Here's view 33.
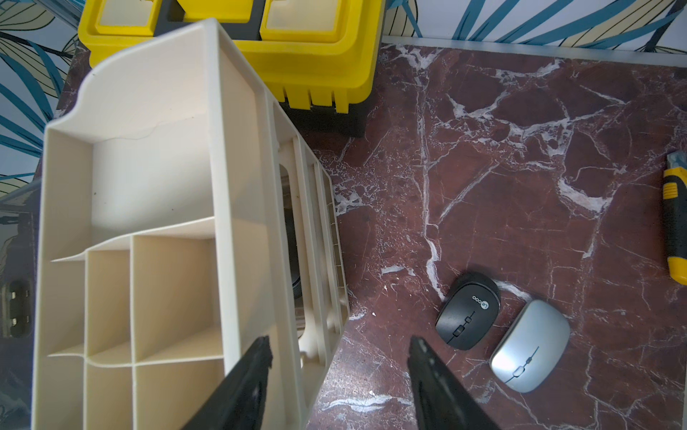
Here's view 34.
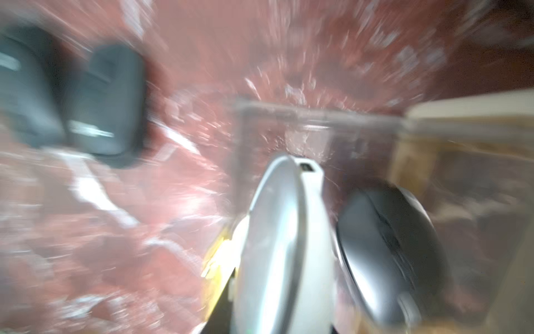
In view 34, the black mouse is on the left.
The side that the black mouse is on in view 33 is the right.
